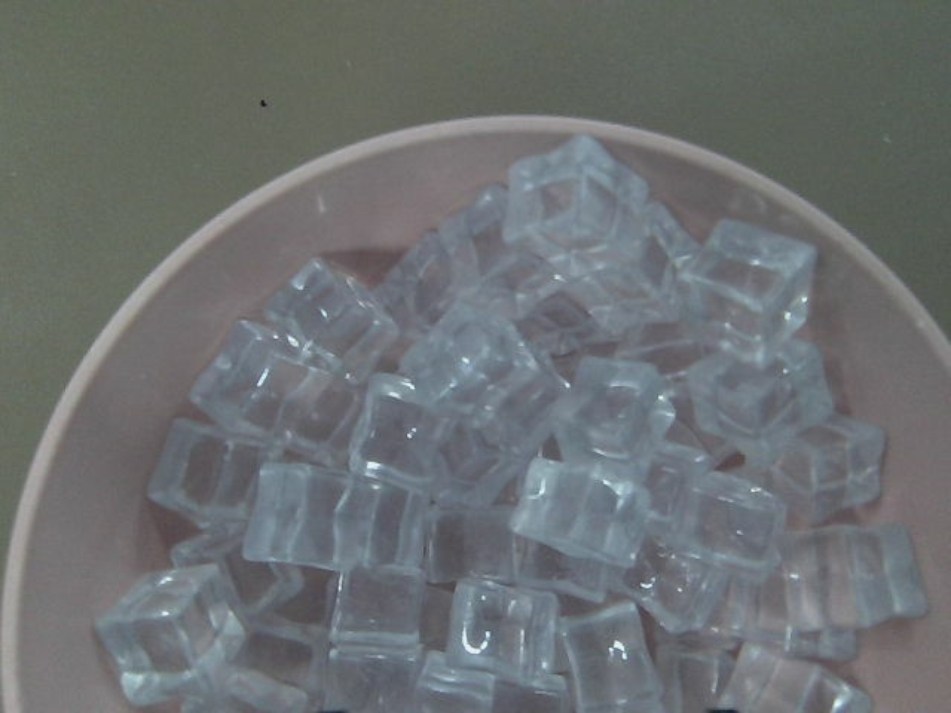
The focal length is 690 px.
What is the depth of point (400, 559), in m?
0.176
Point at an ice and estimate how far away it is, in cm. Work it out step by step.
Position in the image: (748, 278)
Edges: (684, 270), (806, 312)
Apparent span = √((806 - 684)² + (312 - 270)²) = 129 px
Physical span ≈ 2.8 cm
Depth = focal length · physical span / apparent span = 690 · 2.8 / 129 = 15.0 cm
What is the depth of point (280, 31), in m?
0.246
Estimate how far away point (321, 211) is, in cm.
15.0
